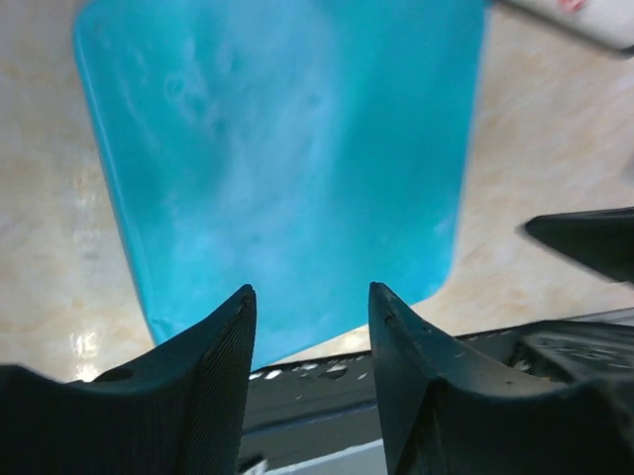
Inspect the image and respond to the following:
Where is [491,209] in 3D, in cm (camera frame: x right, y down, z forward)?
(15.2, -2.5, 37.4)

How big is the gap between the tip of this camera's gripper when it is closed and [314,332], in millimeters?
99

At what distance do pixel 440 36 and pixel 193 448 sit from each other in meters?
0.197

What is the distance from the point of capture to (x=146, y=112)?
0.511 feet

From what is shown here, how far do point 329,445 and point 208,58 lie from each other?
1.224 feet

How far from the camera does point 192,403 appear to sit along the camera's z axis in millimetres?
68

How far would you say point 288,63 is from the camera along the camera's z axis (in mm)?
171

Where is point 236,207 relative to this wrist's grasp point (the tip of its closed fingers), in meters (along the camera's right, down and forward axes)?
(-0.034, -0.033, 0.040)

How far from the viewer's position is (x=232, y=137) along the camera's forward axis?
0.175 m

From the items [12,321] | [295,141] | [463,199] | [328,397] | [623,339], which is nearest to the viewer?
[623,339]

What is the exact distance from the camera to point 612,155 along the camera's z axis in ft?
1.397

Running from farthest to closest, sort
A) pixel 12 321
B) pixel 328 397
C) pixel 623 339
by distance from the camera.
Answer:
1. pixel 328 397
2. pixel 12 321
3. pixel 623 339

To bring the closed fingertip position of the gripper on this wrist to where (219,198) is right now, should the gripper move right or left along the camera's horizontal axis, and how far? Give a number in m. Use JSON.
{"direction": "left", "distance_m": 0.040}

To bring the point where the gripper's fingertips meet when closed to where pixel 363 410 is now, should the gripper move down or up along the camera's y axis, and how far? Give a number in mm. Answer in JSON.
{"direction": "down", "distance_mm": 148}

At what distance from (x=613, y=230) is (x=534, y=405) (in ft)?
0.582

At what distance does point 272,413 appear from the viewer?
0.358 m

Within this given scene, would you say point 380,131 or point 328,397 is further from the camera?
point 328,397

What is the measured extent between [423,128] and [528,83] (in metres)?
0.167

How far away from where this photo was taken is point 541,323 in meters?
0.504

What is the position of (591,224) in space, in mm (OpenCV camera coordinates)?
(118, -6, 184)

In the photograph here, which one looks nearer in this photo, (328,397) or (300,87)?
(300,87)

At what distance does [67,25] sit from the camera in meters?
0.184

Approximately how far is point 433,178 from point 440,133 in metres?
0.025

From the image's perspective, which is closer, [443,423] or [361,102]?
[443,423]

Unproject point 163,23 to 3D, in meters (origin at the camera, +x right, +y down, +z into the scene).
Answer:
(-0.053, -0.074, 0.145)

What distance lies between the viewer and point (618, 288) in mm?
563

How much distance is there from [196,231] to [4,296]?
0.123 m
